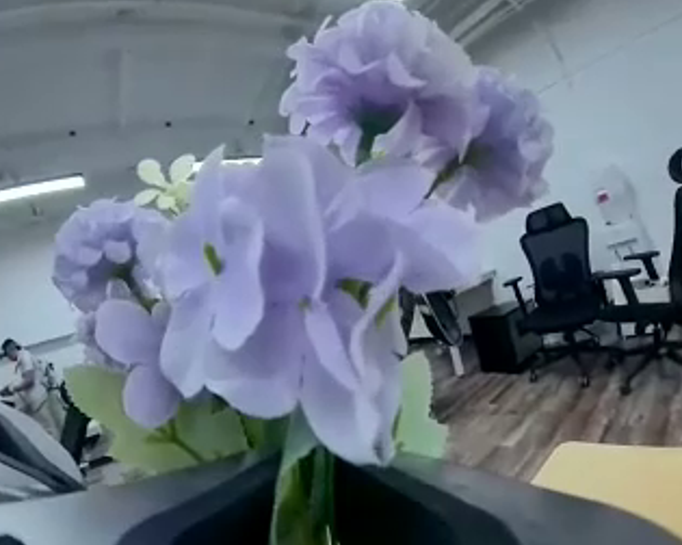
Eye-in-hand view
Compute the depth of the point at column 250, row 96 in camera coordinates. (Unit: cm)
About 384.1 centimeters from the camera.

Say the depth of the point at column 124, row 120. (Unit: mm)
3296 millimeters, roughly.

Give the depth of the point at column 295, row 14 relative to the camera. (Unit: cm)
The point at column 295, row 14 sits about 291.4 centimeters away.

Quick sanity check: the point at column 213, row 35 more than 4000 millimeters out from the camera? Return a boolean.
False

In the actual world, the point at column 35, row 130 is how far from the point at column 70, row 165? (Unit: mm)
I get 793 millimeters.

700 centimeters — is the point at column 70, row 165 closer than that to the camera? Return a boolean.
True

